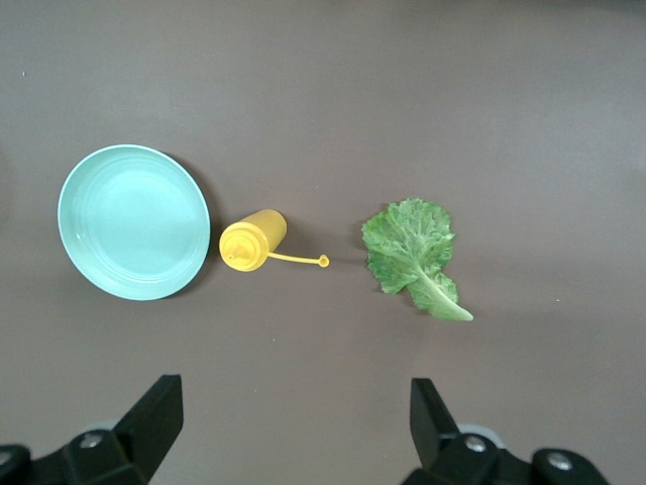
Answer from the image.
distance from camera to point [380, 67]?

46.5cm

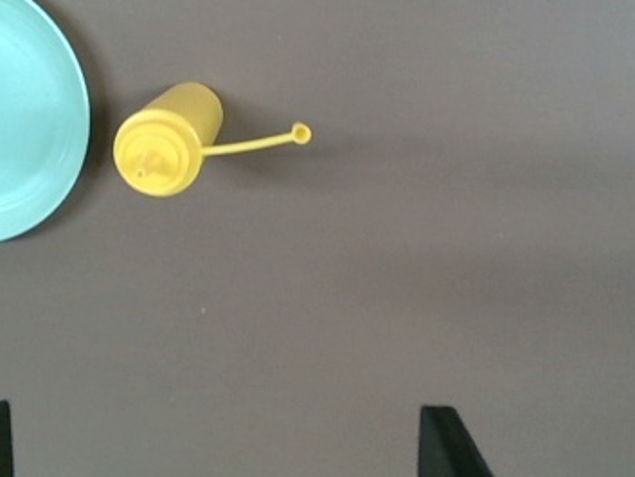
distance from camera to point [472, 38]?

48.3cm

